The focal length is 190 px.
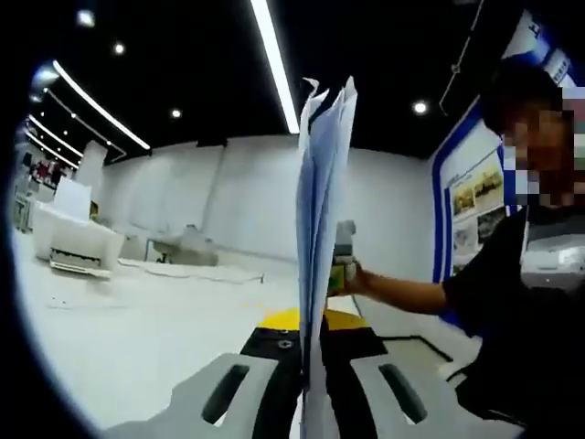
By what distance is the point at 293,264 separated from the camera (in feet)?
7.640

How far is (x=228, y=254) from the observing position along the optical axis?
244.0cm

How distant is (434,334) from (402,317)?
498mm

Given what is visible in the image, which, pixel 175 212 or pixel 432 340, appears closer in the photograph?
pixel 432 340

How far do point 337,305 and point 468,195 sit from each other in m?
1.582

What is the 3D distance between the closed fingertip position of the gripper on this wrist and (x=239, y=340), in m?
0.333

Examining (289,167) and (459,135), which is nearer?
(459,135)

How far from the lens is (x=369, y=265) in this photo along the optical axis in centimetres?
213.2

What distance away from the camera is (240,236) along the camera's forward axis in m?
2.489

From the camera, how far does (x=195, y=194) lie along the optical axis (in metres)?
2.745

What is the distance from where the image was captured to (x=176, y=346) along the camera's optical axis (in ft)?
0.740

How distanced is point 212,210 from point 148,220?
1604mm

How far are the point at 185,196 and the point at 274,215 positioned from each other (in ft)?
5.568

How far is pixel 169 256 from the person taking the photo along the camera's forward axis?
2.147m

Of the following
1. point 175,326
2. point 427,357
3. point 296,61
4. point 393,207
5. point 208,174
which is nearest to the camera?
point 175,326

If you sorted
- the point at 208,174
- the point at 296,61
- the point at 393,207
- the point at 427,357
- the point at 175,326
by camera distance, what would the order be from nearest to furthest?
the point at 175,326 → the point at 427,357 → the point at 296,61 → the point at 393,207 → the point at 208,174

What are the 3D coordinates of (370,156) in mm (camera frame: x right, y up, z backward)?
(865, 885, -2516)

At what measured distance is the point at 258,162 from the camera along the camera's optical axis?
2770 millimetres

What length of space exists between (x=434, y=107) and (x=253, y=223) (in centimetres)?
285.3

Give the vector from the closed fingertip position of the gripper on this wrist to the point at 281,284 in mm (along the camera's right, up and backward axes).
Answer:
(-196, -412, -1187)

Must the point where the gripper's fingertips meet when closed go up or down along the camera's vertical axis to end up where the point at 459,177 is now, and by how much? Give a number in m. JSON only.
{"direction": "up", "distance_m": 0.484}

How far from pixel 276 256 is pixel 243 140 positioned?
2.007 metres

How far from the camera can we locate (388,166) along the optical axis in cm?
242.8

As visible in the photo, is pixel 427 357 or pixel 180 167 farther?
pixel 180 167

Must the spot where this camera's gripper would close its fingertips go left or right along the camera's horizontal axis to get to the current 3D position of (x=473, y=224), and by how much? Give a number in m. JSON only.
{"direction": "right", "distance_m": 1.462}

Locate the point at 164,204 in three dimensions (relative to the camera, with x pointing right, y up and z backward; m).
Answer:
(-2.601, 0.279, -2.763)

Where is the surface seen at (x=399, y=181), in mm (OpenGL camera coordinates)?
(1214, 512, -2344)
